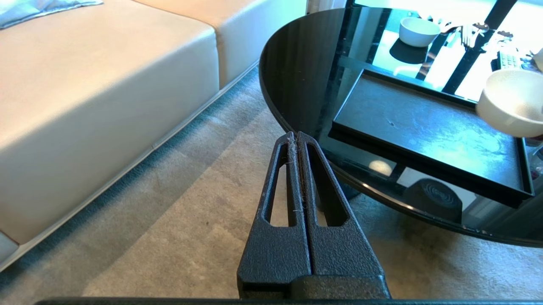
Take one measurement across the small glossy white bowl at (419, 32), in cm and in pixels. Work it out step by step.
Real size ≈ 10.7 cm
Edge pixels: (399, 30), (437, 34)
Size in pixels = √((437 − 399)² + (34 − 30)²) = 38 px
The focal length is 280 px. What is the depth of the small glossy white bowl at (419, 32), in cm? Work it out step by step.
Distance from the camera = focal length × real size ÷ size in pixels = 280 × 10.7 ÷ 38 = 78.8 cm
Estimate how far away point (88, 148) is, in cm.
69.0
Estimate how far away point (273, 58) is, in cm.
73.5
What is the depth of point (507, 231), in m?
0.421
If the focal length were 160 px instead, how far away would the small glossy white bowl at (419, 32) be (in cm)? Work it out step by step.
Distance from the camera = focal length × real size ÷ size in pixels = 160 × 10.7 ÷ 38 = 45.1 cm
